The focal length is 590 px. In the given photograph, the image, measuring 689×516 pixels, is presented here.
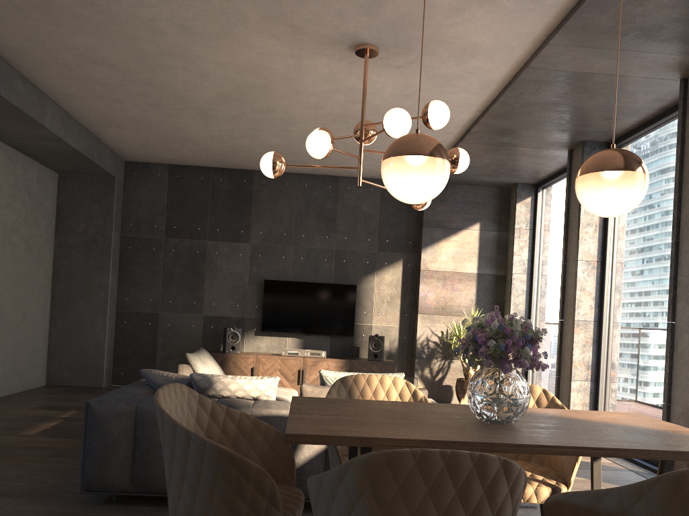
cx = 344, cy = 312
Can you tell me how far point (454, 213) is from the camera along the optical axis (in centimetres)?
814

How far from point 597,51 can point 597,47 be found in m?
0.06

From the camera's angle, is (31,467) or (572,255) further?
(572,255)

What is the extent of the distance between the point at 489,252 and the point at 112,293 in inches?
201

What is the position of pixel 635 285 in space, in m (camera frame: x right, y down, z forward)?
(2.65, -0.25, 5.41)

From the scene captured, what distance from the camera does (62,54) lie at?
4694 millimetres

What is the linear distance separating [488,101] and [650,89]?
1.27 m

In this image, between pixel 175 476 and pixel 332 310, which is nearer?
pixel 175 476

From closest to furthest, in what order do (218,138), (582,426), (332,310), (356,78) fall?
(582,426)
(356,78)
(218,138)
(332,310)

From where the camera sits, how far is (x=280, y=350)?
818cm

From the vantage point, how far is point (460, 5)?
3.64 metres

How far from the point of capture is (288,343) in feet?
26.9

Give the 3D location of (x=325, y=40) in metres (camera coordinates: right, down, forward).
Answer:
(-0.13, -1.93, 4.21)

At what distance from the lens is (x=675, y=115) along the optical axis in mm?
4942

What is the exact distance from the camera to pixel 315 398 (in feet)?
7.95

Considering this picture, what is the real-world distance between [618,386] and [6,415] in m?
5.76

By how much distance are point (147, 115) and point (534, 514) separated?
519cm

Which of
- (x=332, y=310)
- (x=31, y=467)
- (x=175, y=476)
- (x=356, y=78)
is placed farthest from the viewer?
(x=332, y=310)

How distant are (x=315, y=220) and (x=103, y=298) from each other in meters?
2.99

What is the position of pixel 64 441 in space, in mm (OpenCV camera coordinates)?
(-2210, 1019, 4696)

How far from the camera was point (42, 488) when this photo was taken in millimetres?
3492

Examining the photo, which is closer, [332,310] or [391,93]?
[391,93]

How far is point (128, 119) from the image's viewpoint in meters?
6.27
